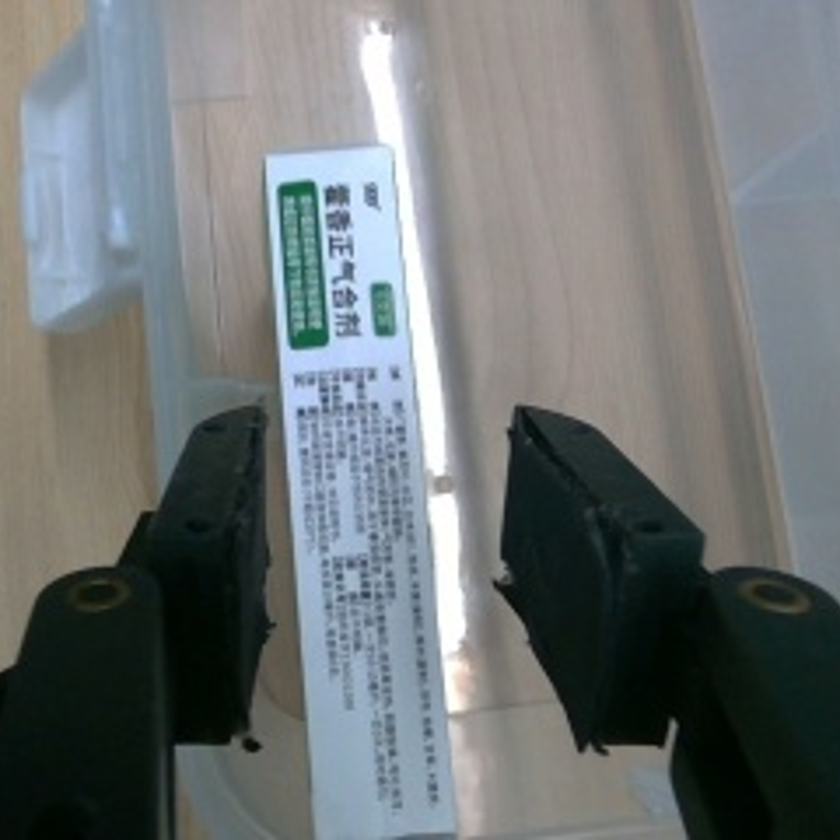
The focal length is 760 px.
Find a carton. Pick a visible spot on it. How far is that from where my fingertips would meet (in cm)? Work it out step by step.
Where the fingertips would meet: at (383, 463), depth ~ 11.2 cm
Carton: at (355, 491), depth ~ 15.0 cm
Forward = object depth - fingertip depth = 15.0 - 11.2 = 3.8 cm
Right of the fingertips ~ -0.3 cm
Down from the fingertips ~ 0.8 cm
Total distance = sqrt(forward**2 + right**2 + down**2) = sqrt(3.8**2 + (-0.3)**2 + 0.8**2) = 3.9 cm
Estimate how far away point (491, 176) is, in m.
0.263
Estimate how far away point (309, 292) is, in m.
0.156
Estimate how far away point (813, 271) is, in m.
0.264
